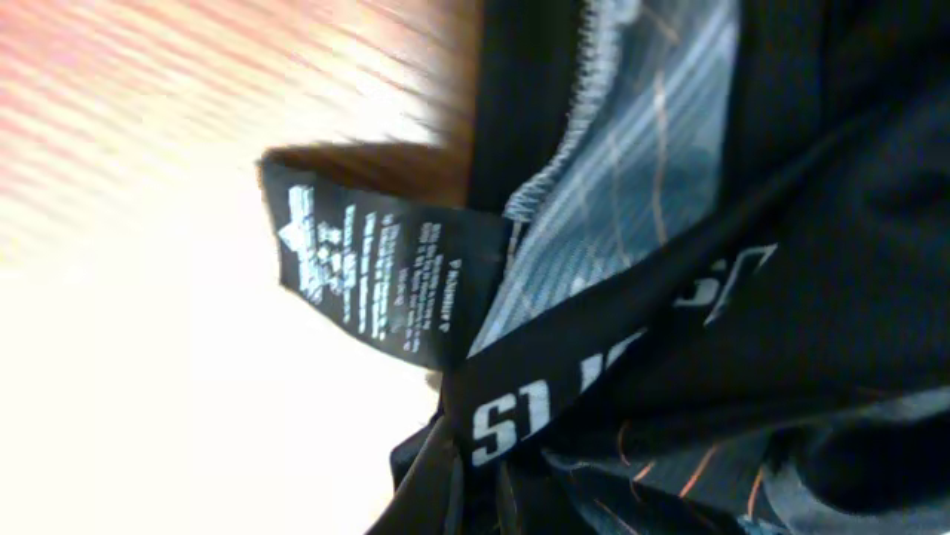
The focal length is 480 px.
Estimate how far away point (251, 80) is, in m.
0.089
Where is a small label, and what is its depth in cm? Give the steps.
Pixel: (391, 260)
Endpoints: (280, 248), (491, 298)
Size in the image = √((491 − 280)² + (298 − 248)²) = 217 px
Actual size ≈ 4.6 cm
Distance = focal length × actual size / size in the image = 480 × 4.6 / 217 = 10.2 cm
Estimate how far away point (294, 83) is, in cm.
8.8
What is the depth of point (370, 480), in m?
0.139
